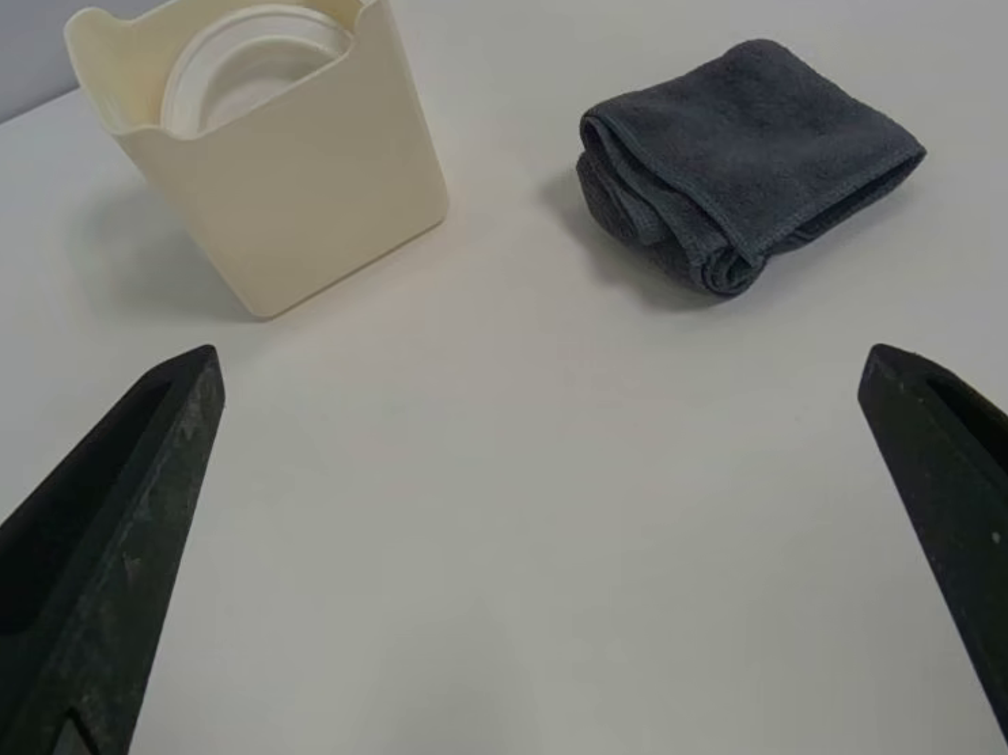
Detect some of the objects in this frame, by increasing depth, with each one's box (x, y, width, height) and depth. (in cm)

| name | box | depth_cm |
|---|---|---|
| dark gray towel | [577, 39, 348, 257] | 34.5 |
| white round lid | [162, 4, 190, 135] | 37.1 |

